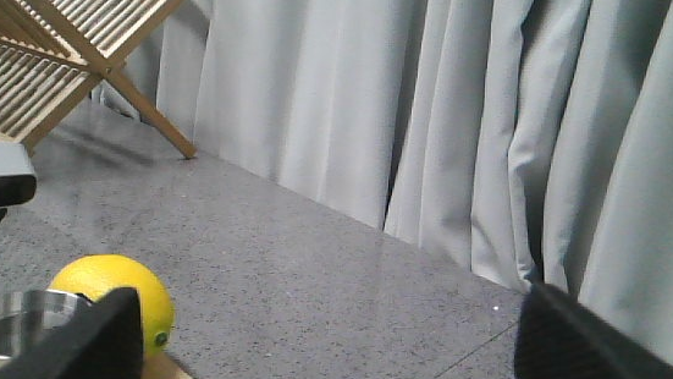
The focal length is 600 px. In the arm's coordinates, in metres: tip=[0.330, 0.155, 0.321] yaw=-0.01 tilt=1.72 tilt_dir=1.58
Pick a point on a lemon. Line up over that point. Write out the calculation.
Lemon: at (93, 276)
Going straight down, the gripper lands: below the picture
Gap right in the picture ≈ -0.135 m
Gap up in the picture ≈ 0.231 m
Picture right, in the arm's axes = (cos(yaw), sin(yaw)) = (cos(-0.01), sin(-0.01)) = (1.000, -0.010)
Picture up, in the arm's axes = (-sin(yaw), cos(yaw)) = (0.010, 1.000)
Move = gap right × picture right + gap up × picture up = -0.135 × (1.000, -0.010) + 0.231 × (0.010, 1.000) = (-0.133, 0.232) m
Goal = tip + move = (0.330, 0.155) + (-0.133, 0.232) = (0.197, 0.387) m
Distance to move = √((-0.133)² + 0.232²) = 0.267 m
Lined up before moving (within 0.02 m)? 0.267 ≥ 0.02, so no
